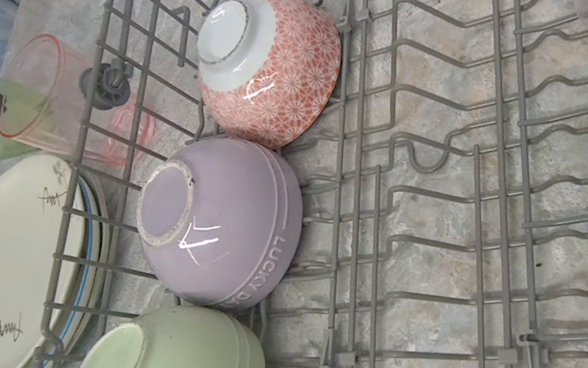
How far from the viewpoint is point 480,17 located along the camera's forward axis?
329 millimetres

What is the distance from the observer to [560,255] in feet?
0.810

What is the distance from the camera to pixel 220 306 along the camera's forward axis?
353mm

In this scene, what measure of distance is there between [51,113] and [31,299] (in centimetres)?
15.9

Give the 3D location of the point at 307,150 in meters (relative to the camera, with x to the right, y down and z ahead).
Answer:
(0.013, -0.022, 0.391)

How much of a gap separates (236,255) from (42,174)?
0.928 feet

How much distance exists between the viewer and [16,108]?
0.470 meters

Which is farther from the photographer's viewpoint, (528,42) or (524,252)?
(528,42)

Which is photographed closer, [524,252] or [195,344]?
[524,252]

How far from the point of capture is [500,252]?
0.885 feet

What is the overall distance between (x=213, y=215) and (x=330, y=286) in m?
0.084

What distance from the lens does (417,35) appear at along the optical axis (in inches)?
14.08

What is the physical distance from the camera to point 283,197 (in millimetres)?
346

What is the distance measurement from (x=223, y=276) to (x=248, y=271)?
0.050 feet

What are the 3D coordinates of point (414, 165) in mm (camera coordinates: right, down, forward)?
(78, -11, 324)

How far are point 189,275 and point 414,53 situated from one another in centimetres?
20.2

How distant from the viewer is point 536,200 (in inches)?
10.45

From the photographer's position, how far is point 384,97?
36.0cm

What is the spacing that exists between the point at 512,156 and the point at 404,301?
4.15 inches

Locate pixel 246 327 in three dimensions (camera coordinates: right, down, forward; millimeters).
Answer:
(-28, 90, 347)
